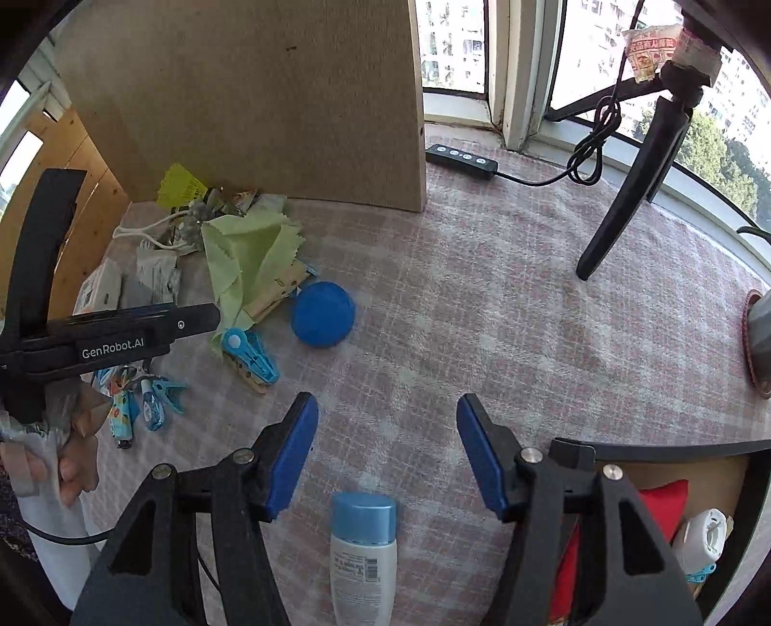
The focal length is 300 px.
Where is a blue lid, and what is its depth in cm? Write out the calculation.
Pixel: (323, 313)
Edge pixels: (323, 281), (323, 348)
Size in the image = 348 − 281 = 67 px
Actual size ≈ 4.4 cm
Depth = focal length × actual size / size in the image = 300 × 4.4 / 67 = 19.7 cm
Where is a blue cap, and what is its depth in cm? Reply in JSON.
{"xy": [364, 517], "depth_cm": 14.0}
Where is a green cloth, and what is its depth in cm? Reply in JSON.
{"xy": [248, 255], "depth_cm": 18.9}
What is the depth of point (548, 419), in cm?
15.2
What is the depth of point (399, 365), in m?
0.178
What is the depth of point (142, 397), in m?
0.214
